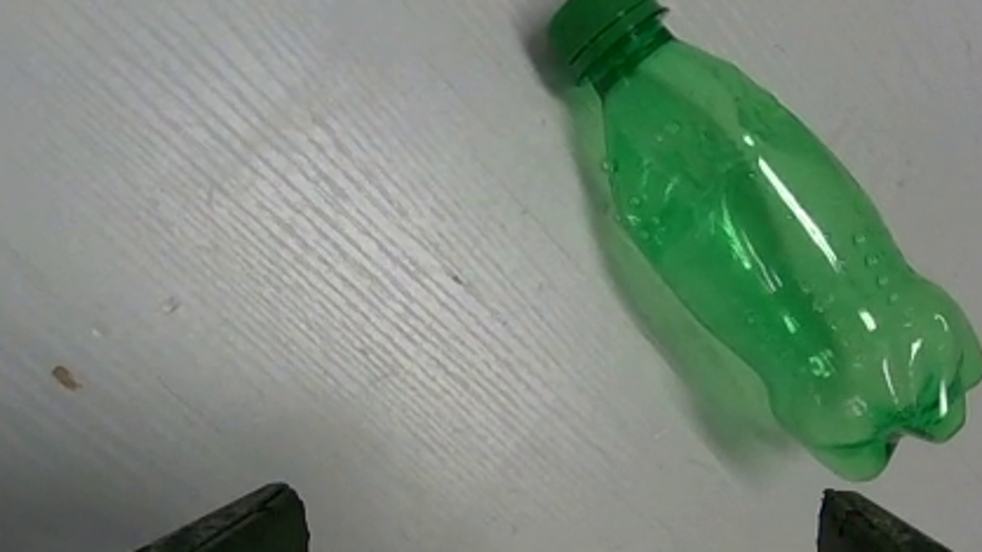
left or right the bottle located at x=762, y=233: Right
